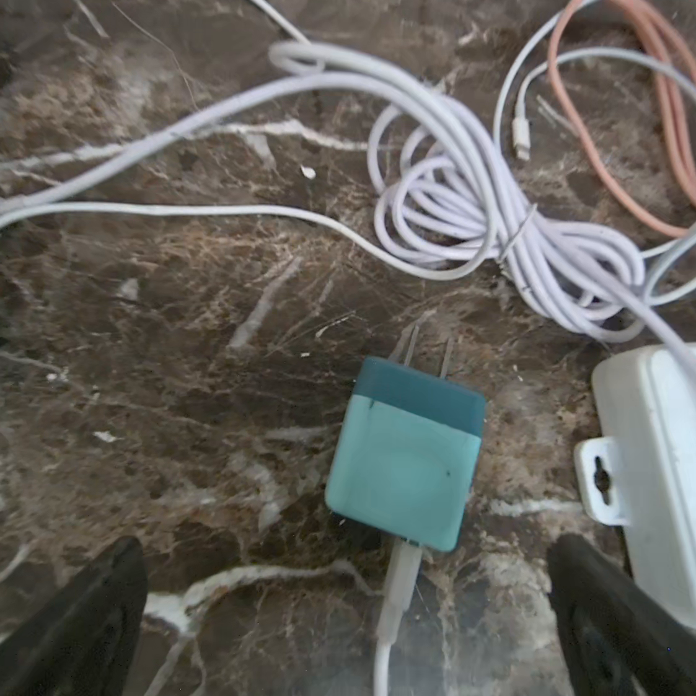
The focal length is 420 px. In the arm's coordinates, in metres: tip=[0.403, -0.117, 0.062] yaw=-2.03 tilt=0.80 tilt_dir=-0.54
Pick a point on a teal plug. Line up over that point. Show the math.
Teal plug: at (402, 461)
Spot straight below the gripper: (330, 537)
Gap right in the picture ≈ 0.019 m
Gap up in the picture ≈ 0.022 m
Picture right, in the arm's axes = (cos(yaw), sin(yaw)) = (cos(-2.03), sin(-2.03)) = (-0.443, -0.896)
Picture up, in the arm's axes = (-sin(yaw), cos(yaw)) = (0.896, -0.443)
Move = gap right · picture right + gap up · picture up = 0.019 · (-0.443, -0.896) + 0.022 · (0.896, -0.443) = (0.011, -0.027) m
Target = tip + move = (0.403, -0.117) + (0.011, -0.027) = (0.414, -0.144) m
Distance to move = √(0.011² + (-0.027)²) = 0.029 m
Lined up before moving (within 0.02 m)? 0.029 ≥ 0.02, so no
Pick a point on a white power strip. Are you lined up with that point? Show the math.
White power strip: at (689, 391)
Spot straight below the gripper: (330, 537)
Gap right in the picture ≈ 0.111 m
Gap up in the picture ≈ 0.040 m
Picture right, in the arm's axes = (cos(yaw), sin(yaw)) = (cos(-2.03), sin(-2.03)) = (-0.443, -0.896)
Picture up, in the arm's axes = (-sin(yaw), cos(yaw)) = (0.896, -0.443)
Move = gap right · picture right + gap up · picture up = 0.111 · (-0.443, -0.896) + 0.040 · (0.896, -0.443) = (-0.013, -0.117) m
Target = tip + move = (0.403, -0.117) + (-0.013, -0.117) = (0.390, -0.234) m
Distance to move = √((-0.013)² + (-0.117)²) = 0.118 m
Lined up (within 0.02 m)? 0.118 ≥ 0.02, so no
